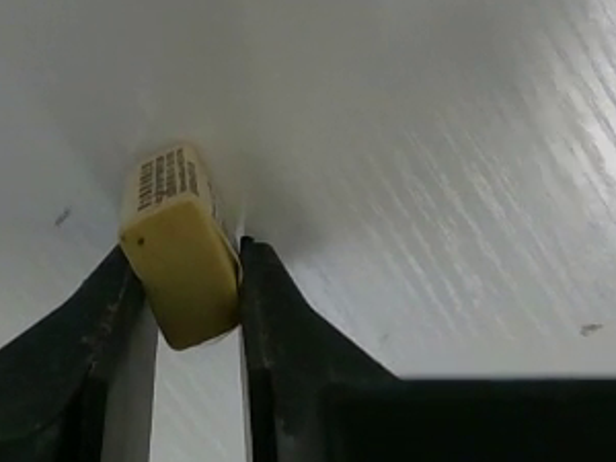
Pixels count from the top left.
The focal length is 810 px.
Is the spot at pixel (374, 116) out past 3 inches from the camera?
Yes
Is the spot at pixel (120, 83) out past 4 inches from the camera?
Yes
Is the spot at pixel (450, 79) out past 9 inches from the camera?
No
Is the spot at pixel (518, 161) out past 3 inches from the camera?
Yes
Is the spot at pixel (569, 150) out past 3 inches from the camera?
Yes
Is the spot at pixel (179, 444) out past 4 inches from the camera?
Yes
